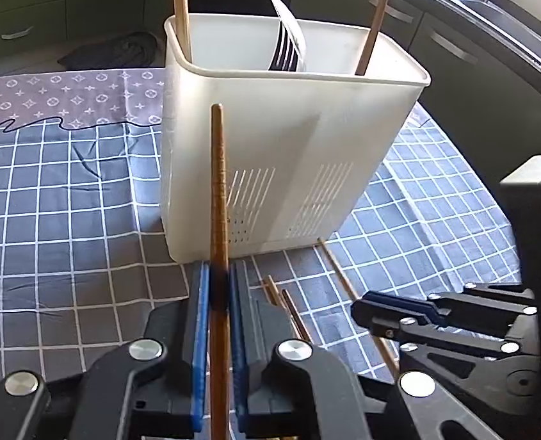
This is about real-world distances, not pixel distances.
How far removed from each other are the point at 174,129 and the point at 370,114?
0.104 meters

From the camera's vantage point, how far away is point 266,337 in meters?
0.090

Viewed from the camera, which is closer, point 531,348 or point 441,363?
point 531,348

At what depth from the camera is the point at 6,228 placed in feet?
0.813

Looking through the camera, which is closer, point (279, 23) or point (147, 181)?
point (279, 23)

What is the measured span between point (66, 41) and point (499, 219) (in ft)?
5.968

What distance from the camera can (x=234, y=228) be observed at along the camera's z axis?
25.4 centimetres

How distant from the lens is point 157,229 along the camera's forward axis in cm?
28.6

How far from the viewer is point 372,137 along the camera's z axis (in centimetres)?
22.2

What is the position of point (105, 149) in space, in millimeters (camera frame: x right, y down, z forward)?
(-145, -61, 322)

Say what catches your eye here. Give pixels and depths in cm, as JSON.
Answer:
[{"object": "white slotted utensil holder", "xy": [287, 148], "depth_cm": 20.6}, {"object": "dark brown chopstick", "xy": [219, 193], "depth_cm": 13.6}, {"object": "table", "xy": [15, 219], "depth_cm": 25.5}]

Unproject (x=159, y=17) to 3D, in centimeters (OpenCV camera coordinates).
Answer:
(-50.3, -94.1, 160.9)

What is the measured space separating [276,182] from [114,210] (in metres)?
0.137

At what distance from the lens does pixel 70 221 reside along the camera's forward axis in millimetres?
269

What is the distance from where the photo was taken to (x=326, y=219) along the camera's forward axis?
284mm

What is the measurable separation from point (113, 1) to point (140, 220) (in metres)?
1.696

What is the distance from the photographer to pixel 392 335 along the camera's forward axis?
0.206m

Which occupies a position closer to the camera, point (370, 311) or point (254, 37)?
point (254, 37)
